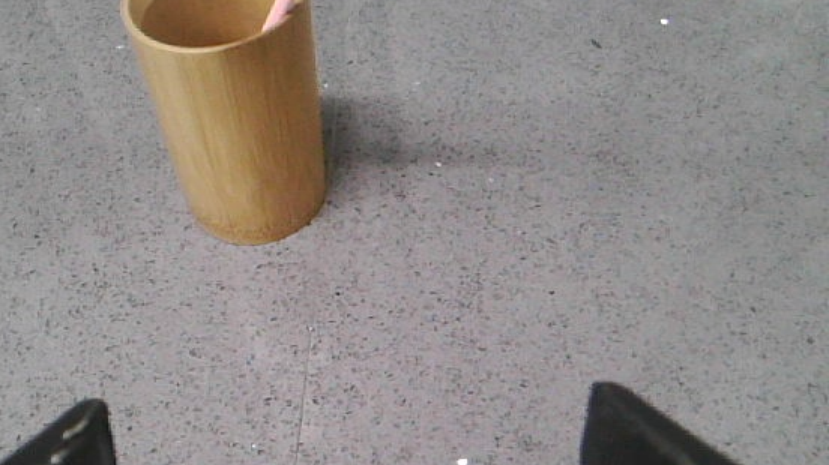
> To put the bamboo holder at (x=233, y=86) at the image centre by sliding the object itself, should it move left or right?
right
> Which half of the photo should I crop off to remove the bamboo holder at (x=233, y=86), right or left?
left
